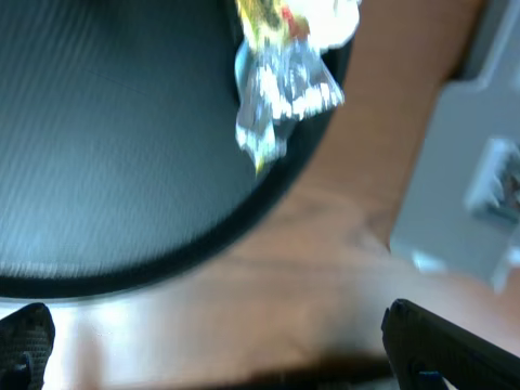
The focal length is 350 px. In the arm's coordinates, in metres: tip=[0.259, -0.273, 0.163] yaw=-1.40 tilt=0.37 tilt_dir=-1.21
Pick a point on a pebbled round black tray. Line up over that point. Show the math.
Pebbled round black tray: at (66, 184)
Going straight down, the gripper lands at: (131, 157)
Offset right in the image ~ -0.043 m
Offset up in the image ~ -0.014 m
Image right, in the arm's axes = (cos(yaw), sin(yaw)) = (cos(-1.40), sin(-1.40)) = (0.170, -0.985)
Image up, in the arm's axes = (-sin(yaw), cos(yaw)) = (0.985, 0.170)
Move = offset right * image right + offset up * image up = -0.043 * (0.170, -0.985) + (-0.014) * (0.985, 0.170) = (-0.021, 0.040) m
Goal = tip + move = (0.259, -0.273) + (-0.021, 0.040) = (0.238, -0.233) m
Length of the move = sqrt((-0.021)**2 + 0.040**2) = 0.045 m
Lined up before moving (within 0.02 m)? 0.045 >= 0.02, so no
